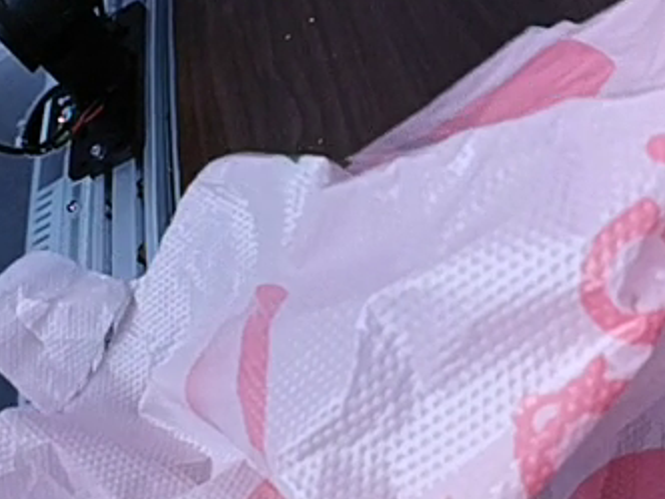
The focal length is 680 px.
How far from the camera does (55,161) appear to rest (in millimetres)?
539

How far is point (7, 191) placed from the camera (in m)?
0.550

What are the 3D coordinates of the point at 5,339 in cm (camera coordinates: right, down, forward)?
(-7.0, 2.0, 13.3)

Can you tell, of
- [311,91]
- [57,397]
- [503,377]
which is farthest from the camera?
[311,91]

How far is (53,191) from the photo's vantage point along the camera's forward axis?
0.520 meters

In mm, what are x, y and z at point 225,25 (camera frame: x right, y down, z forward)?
(-91, -185, 539)

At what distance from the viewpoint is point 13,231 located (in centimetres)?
51.9

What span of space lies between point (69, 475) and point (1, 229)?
0.471 m

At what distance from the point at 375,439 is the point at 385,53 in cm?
40.4

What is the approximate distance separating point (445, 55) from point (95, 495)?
372 millimetres

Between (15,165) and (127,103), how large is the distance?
136 mm

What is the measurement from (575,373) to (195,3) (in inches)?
22.87

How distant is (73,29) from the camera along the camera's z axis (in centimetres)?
47.3

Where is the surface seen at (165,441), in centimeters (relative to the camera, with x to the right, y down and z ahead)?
(-3.0, 3.5, 11.7)

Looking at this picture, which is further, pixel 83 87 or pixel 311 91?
pixel 83 87

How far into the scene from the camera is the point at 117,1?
2.044 feet

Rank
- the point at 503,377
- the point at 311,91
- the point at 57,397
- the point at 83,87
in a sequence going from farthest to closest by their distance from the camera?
the point at 83,87 → the point at 311,91 → the point at 57,397 → the point at 503,377

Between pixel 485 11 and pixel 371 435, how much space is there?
410mm

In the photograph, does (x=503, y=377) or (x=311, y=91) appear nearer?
(x=503, y=377)

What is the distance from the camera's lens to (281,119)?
45.5cm

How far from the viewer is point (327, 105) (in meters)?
0.444

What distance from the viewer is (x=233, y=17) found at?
0.538m
